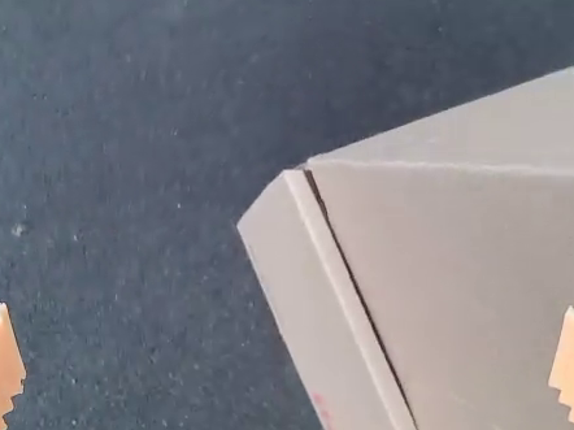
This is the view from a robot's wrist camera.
**Question:** Check if the spot at pixel (316, 215) is closer to camera than the spot at pixel (65, 55). Format: JSON
**Answer:** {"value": true}

**Question:** depth of the spot at pixel (130, 347)
(Unit: meters) Format: JSON
**Answer:** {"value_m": 0.267}

**Question:** Is the spot at pixel (312, 200) located more distant from the camera compared to the spot at pixel (107, 65)? Format: JSON
**Answer:** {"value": false}

**Question:** Tell me if the spot at pixel (239, 413) is nearer to the camera than 0.11 meters. Format: JSON
**Answer:** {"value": false}

